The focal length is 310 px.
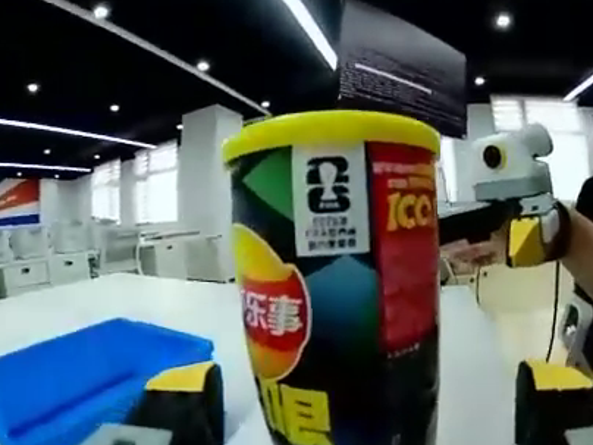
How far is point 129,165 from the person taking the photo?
17.926 ft

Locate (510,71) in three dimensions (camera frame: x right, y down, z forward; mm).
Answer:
(2548, -1941, 2830)

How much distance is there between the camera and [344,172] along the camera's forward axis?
2.68 inches

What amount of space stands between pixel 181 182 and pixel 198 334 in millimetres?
4555

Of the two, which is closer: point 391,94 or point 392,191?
point 392,191

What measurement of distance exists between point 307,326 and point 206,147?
4694mm

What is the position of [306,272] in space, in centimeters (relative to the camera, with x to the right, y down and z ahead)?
(0.2, 1.1, 7.0)

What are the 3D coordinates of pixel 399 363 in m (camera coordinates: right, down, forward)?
(0.025, 0.037, 0.072)

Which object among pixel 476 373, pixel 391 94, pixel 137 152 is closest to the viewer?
pixel 476 373

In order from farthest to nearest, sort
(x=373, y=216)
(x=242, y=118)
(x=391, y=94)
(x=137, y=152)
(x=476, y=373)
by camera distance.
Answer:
(x=137, y=152), (x=242, y=118), (x=391, y=94), (x=476, y=373), (x=373, y=216)

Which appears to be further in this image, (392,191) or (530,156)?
(530,156)

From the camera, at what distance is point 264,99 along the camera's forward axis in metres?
4.37

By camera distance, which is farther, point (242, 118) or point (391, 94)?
point (242, 118)

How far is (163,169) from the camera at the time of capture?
5.20 m

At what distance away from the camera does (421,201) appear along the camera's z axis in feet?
0.24

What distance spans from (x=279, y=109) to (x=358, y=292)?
196.14 inches

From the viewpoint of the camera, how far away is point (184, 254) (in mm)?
3133

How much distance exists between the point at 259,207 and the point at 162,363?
1.041 ft

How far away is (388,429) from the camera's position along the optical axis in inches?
2.81

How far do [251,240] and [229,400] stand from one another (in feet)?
0.93

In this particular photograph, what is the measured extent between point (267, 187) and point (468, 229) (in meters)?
0.26

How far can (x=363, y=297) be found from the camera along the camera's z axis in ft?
0.23

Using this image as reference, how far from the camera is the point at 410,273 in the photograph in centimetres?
7.3
